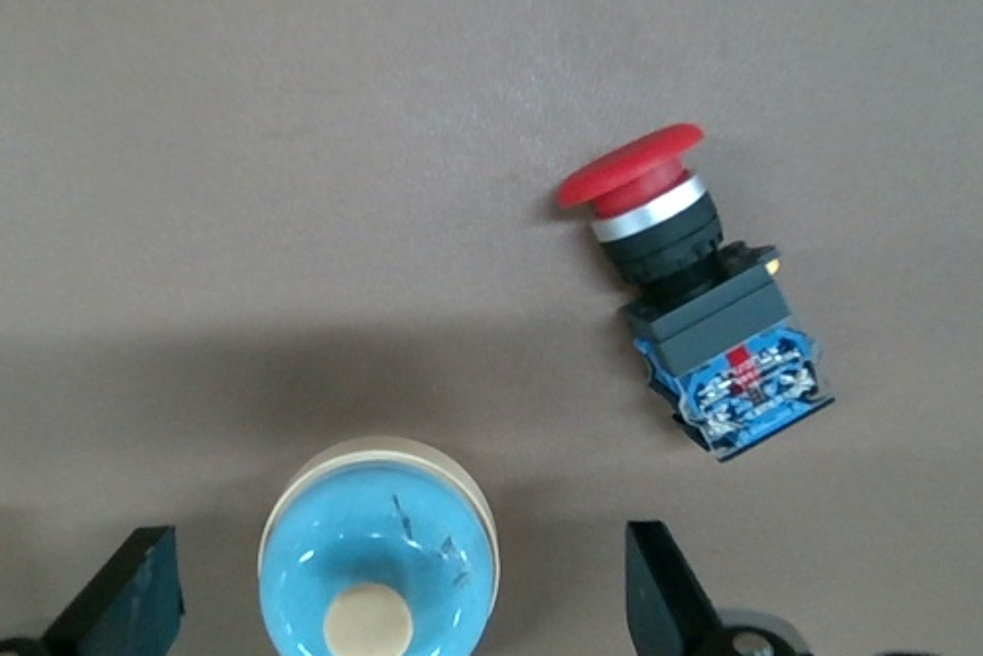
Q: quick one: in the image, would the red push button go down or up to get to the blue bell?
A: down
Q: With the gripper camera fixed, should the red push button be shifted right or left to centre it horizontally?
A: left
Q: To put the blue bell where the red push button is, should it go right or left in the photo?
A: right
